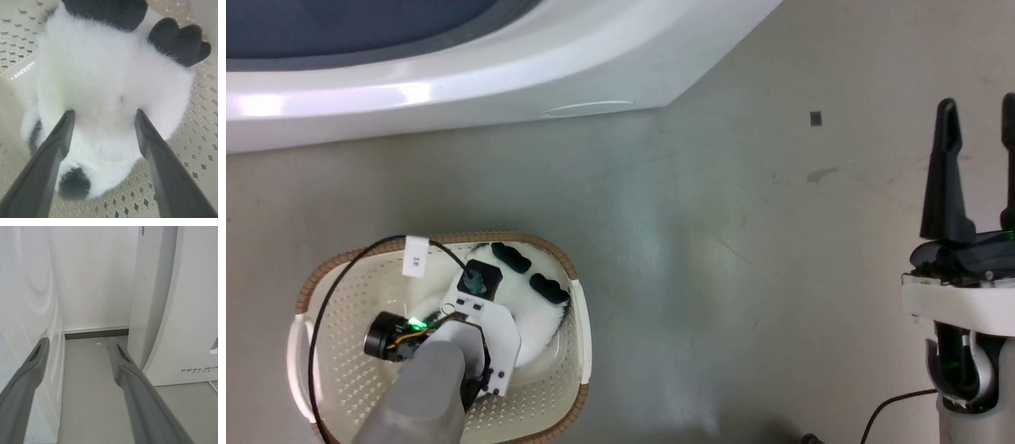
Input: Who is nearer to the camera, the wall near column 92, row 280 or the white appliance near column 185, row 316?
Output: the white appliance
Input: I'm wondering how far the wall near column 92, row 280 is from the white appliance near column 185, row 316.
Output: about 16.1 inches
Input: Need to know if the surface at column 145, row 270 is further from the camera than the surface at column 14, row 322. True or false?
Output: true
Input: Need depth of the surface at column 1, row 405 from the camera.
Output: about 2.1 inches
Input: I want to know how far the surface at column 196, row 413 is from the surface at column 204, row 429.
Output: about 2.0 inches
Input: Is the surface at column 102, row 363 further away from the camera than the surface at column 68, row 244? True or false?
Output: true
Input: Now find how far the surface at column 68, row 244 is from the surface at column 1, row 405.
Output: about 25.4 inches
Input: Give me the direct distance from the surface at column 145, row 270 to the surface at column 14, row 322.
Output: about 14.6 inches
